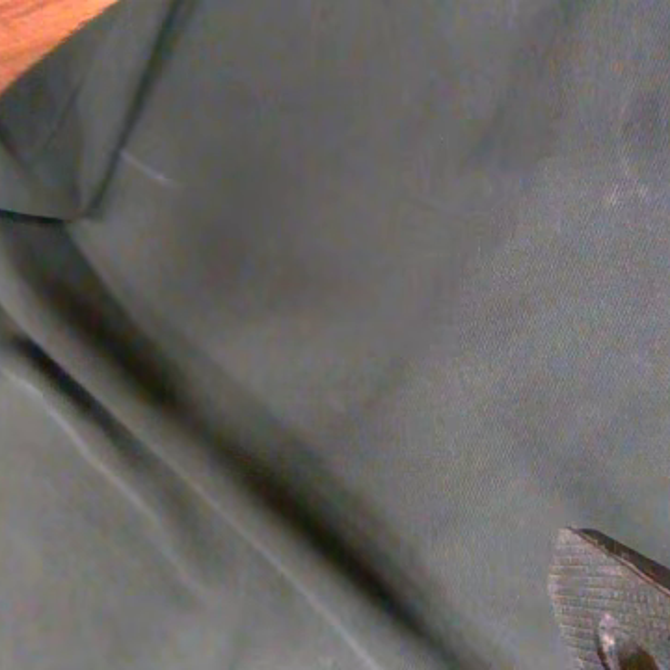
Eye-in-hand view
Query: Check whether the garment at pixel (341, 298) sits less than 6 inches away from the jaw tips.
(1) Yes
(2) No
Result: 1
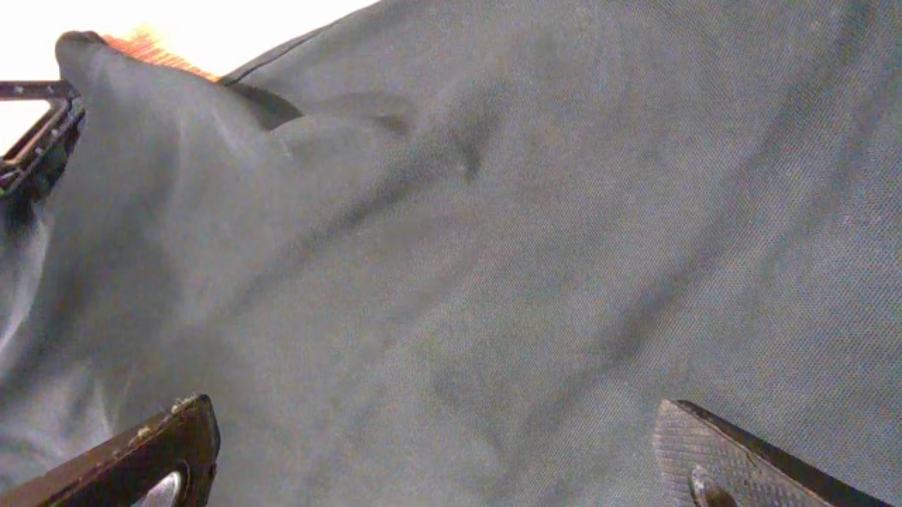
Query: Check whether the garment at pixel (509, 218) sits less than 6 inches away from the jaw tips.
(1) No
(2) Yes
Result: 2
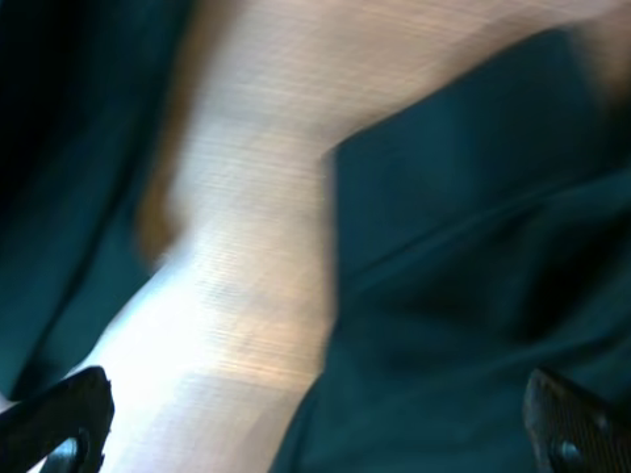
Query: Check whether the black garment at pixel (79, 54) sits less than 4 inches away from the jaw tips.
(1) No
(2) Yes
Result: 1
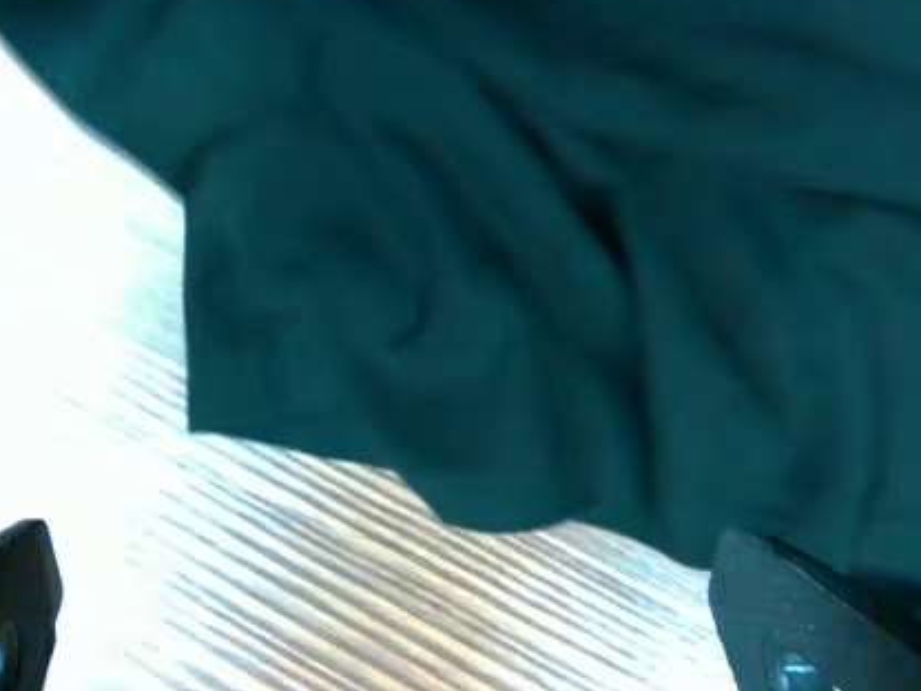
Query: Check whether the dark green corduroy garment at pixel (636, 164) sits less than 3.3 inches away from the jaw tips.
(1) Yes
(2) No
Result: 2
